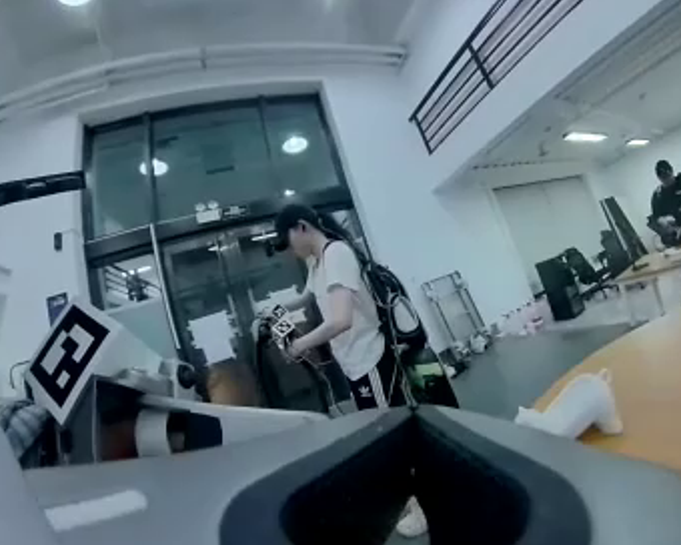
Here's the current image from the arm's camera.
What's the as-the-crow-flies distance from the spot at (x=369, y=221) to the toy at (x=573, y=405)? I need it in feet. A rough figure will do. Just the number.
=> 13
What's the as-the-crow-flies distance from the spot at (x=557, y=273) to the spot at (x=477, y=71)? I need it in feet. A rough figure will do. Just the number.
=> 11
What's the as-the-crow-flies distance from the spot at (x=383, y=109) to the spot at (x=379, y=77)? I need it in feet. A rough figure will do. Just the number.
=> 2
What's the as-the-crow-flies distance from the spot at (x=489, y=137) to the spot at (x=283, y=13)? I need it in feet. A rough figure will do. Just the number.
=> 11
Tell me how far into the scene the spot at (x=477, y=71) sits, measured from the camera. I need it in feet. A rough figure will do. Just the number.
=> 11
